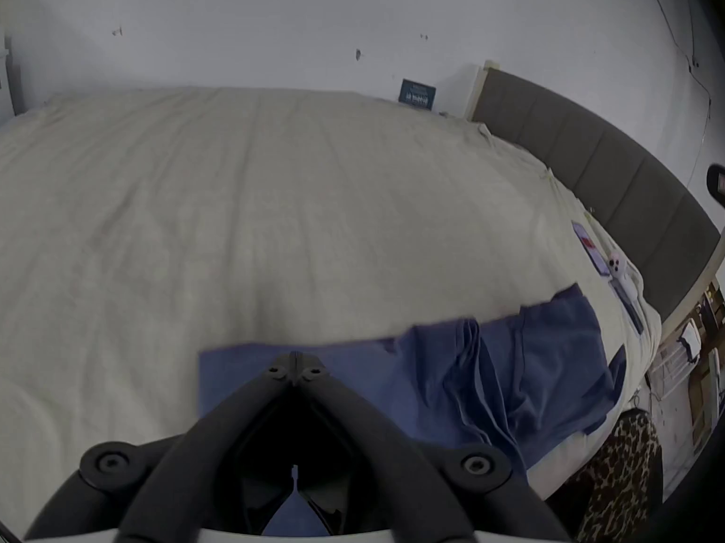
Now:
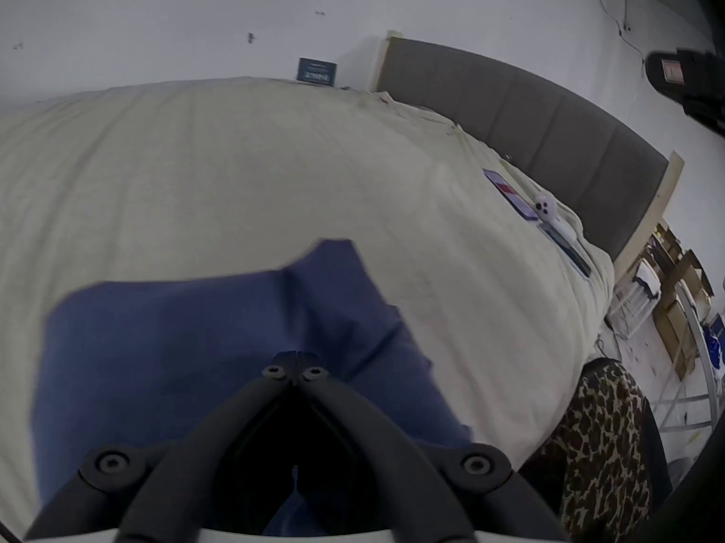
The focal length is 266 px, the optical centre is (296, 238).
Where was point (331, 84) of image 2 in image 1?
[430, 108]
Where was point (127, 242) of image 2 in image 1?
[324, 273]
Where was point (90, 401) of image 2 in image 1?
hidden
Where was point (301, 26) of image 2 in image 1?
[406, 48]
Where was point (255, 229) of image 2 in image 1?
[424, 272]
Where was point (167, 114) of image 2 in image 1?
[303, 132]
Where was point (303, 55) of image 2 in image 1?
[406, 77]
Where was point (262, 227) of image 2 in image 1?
[428, 271]
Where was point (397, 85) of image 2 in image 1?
[493, 118]
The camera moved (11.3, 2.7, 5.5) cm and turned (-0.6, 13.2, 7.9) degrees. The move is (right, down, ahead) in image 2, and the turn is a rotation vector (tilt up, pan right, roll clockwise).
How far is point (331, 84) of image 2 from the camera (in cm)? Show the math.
Match in image 1: (430, 108)
Lens distortion: too large to triangulate
Depth ≈ 108.1 cm
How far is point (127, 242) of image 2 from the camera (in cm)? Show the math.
Match in image 1: (324, 273)
Lens distortion: too large to triangulate
Depth ≈ 19.2 cm
